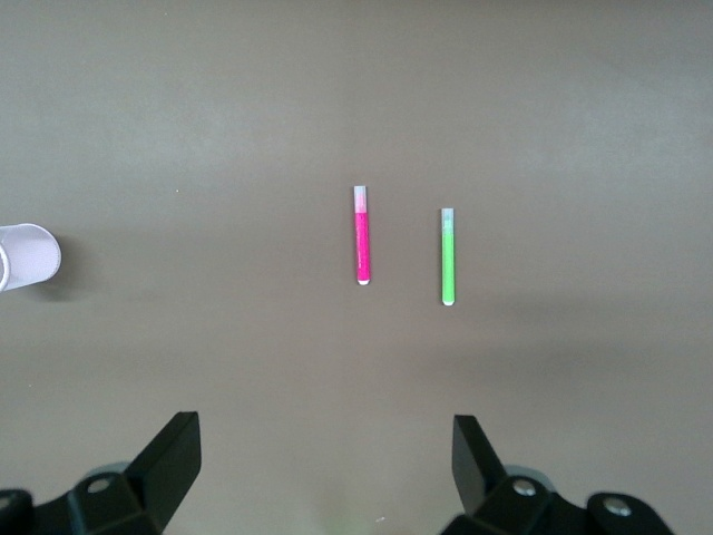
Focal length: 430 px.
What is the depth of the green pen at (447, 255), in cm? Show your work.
True size ≈ 13.3 cm
Opposite edges: (447, 208), (448, 305)
Size in pixels = √((448 - 447)² + (305 - 208)²) = 97 px
Depth = focal length × true size / size in pixels = 430 × 13.3 / 97 = 59.0 cm
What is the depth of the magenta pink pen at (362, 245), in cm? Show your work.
True size ≈ 13.2 cm
Opposite edges: (360, 186), (364, 284)
Size in pixels = √((364 - 360)² + (284 - 186)²) = 98 px
Depth = focal length × true size / size in pixels = 430 × 13.2 / 98 = 57.9 cm
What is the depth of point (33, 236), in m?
0.538
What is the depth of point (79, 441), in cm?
63.9
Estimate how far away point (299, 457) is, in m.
0.638
